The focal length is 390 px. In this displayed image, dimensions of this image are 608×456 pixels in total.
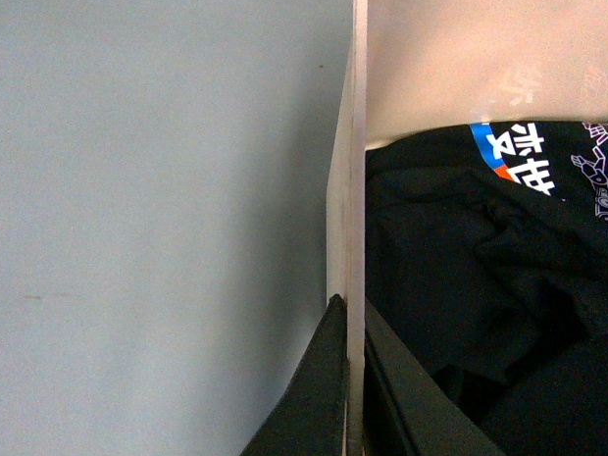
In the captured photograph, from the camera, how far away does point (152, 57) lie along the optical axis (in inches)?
13.40

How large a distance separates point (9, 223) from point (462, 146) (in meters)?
0.36

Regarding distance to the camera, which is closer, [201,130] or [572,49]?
[572,49]

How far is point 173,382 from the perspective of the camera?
294 millimetres

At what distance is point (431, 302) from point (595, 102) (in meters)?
0.17

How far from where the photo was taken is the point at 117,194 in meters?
0.32

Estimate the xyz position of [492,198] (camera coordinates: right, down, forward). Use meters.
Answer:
(0.136, -0.021, 0.279)

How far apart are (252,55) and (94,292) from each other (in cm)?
23.6

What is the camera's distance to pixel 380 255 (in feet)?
0.91

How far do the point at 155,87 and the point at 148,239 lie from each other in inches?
5.16

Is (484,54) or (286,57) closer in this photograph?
(484,54)

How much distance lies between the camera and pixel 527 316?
265mm

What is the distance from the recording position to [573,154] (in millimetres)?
273

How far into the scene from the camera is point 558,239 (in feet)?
0.89

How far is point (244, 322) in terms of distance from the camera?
302 millimetres

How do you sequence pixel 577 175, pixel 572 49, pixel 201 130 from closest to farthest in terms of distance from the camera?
pixel 572 49 → pixel 577 175 → pixel 201 130

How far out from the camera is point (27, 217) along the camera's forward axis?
0.31m

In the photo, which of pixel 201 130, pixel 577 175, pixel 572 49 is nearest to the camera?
pixel 572 49

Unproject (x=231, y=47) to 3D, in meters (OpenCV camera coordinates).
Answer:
(-0.063, -0.157, 0.343)

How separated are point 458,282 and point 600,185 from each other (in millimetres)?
120

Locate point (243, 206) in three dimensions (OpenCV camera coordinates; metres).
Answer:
(-0.049, -0.017, 0.318)

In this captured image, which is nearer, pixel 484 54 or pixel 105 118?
pixel 484 54

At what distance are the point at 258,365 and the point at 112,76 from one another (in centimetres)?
27.1
